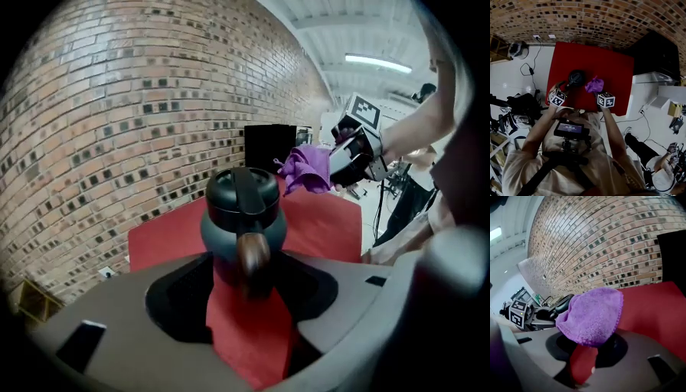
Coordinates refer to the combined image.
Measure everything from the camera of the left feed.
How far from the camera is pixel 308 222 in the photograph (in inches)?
14.47

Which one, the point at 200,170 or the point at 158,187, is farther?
the point at 200,170

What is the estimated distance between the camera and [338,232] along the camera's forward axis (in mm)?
313

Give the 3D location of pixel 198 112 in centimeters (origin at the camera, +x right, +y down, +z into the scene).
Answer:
(-24.3, -45.7, 56.3)

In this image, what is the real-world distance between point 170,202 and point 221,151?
476mm

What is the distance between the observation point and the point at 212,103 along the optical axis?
0.59 meters

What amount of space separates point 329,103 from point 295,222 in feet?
16.31

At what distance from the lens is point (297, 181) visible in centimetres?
18.3

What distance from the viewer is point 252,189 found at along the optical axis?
3.93 inches

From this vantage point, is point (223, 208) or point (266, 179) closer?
point (223, 208)

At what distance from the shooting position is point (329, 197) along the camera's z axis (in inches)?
19.63

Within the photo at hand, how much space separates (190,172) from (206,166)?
0.12m

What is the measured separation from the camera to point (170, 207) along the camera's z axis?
652mm

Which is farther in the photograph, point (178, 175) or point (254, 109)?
point (254, 109)

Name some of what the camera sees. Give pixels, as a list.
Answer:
- handle (253, 256)

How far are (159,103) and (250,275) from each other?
716 mm

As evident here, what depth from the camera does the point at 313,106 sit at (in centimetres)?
176.5

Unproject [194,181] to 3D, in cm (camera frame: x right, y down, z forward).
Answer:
(-30.4, -6.9, 71.4)
